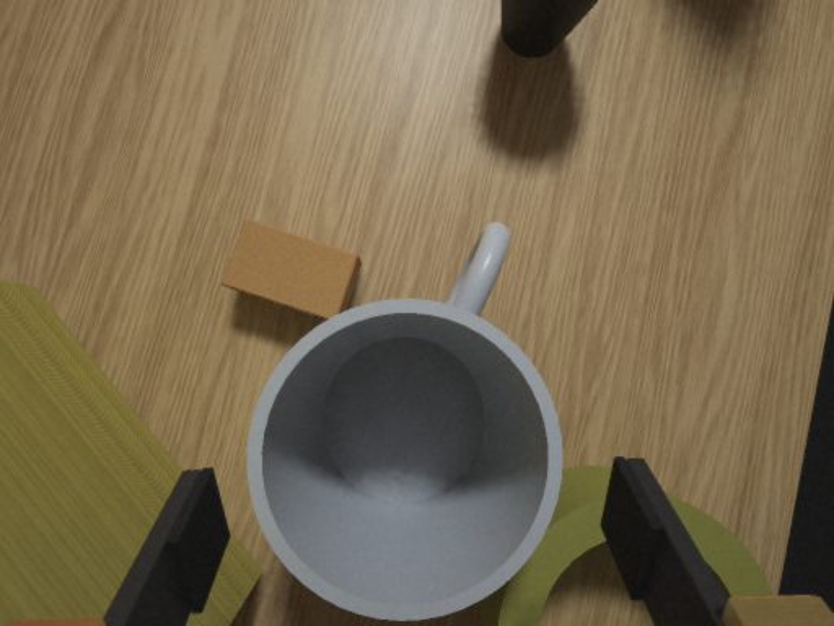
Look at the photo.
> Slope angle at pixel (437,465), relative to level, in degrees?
approx. 0 degrees
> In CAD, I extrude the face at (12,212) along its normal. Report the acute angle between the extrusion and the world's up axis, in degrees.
approx. 0 degrees
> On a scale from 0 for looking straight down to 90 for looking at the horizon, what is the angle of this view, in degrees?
approx. 5 degrees
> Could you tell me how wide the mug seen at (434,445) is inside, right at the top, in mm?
approx. 84 mm
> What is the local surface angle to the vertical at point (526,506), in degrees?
approx. 1 degree
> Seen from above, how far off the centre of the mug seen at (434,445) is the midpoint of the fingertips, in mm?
approx. 3 mm
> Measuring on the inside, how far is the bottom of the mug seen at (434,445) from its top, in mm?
approx. 84 mm
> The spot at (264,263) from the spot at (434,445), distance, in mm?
approx. 111 mm
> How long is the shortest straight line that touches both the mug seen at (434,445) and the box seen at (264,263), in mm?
approx. 8 mm
